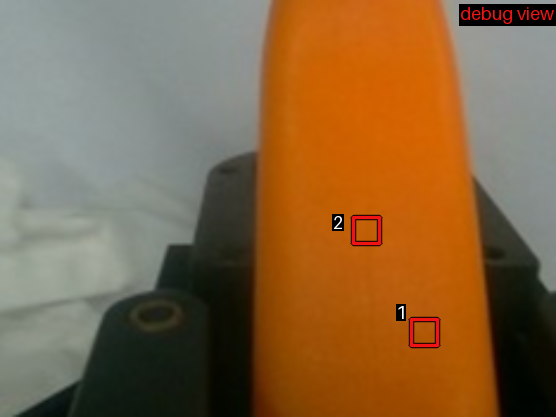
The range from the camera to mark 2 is 7.4 centimeters.
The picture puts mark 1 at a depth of 7.0 centimeters.
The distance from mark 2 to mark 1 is 1.2 centimeters.
